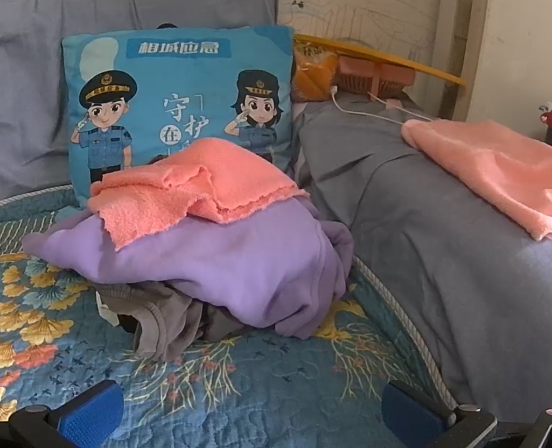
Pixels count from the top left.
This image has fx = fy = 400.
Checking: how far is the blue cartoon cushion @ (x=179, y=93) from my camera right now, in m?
The depth is 0.614m.
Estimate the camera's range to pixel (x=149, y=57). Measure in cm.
It's roughly 60.8cm from the lens.
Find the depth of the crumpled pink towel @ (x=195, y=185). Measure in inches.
Approximately 16.2in.
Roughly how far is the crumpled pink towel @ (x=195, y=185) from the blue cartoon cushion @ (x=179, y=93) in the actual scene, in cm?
It comes to 27.7cm.
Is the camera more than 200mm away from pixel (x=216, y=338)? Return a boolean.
True
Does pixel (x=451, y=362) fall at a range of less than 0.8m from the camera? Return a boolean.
True
